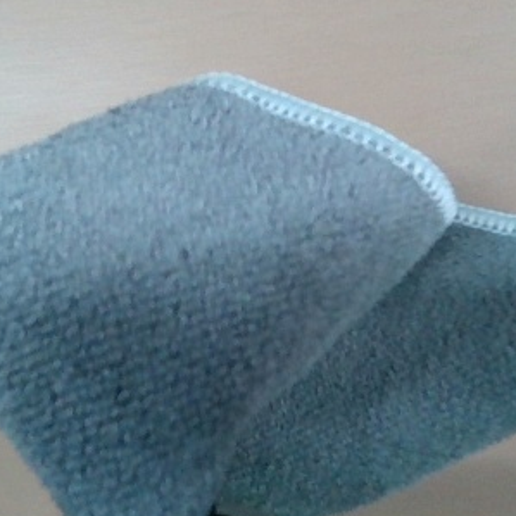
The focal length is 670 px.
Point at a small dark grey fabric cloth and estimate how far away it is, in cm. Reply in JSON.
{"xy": [126, 278], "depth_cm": 12.5}
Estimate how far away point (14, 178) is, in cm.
13.4
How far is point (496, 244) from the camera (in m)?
0.164
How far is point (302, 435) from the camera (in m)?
0.157
